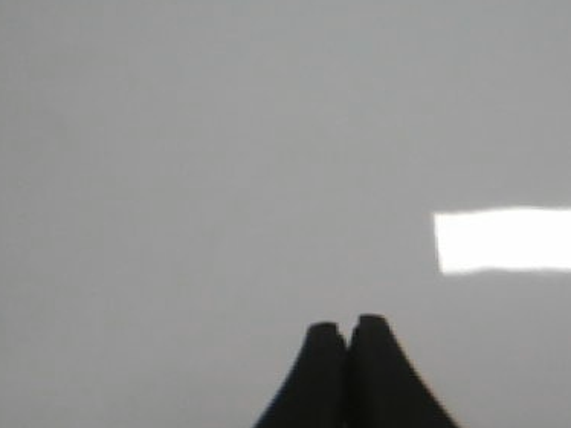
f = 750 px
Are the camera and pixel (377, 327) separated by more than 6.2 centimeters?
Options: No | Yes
Yes
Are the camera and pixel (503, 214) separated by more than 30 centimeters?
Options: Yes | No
No
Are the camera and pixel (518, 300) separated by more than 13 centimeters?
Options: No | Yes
Yes
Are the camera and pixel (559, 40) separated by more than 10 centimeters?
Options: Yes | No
Yes
